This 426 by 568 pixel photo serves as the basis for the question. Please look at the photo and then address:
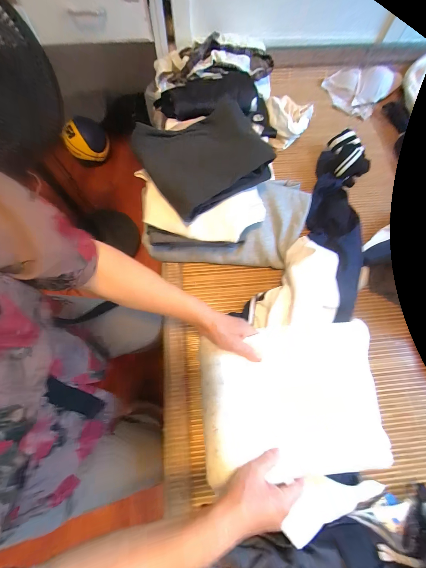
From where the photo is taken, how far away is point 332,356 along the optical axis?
18.82 inches

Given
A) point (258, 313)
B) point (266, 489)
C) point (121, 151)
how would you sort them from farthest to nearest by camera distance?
point (121, 151), point (258, 313), point (266, 489)

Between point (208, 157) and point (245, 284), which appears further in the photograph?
point (245, 284)

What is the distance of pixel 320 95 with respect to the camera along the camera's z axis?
0.787 metres

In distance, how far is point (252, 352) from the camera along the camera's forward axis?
1.240ft

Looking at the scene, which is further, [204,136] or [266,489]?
[204,136]

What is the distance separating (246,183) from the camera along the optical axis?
457 mm

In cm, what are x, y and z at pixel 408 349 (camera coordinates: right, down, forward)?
(46.7, 15.8, 53.0)

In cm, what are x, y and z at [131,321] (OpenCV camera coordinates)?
(-18.1, 8.2, 49.0)

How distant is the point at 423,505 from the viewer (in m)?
0.403

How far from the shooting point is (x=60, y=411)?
338 mm

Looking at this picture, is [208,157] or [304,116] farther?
[304,116]

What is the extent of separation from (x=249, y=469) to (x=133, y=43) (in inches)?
46.16

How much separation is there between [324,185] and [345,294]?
1.145ft

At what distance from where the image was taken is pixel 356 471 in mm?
391

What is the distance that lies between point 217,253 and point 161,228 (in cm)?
15.4

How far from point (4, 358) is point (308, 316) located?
49.7 cm

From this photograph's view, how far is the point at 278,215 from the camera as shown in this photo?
0.548 meters

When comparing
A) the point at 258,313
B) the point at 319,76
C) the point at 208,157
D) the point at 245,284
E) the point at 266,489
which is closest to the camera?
the point at 266,489

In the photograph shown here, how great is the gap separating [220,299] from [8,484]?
436 millimetres

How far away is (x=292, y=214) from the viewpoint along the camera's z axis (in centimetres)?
55.2

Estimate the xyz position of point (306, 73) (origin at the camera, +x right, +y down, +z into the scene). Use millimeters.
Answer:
(327, -732, 771)

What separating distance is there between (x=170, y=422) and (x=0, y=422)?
0.315 metres
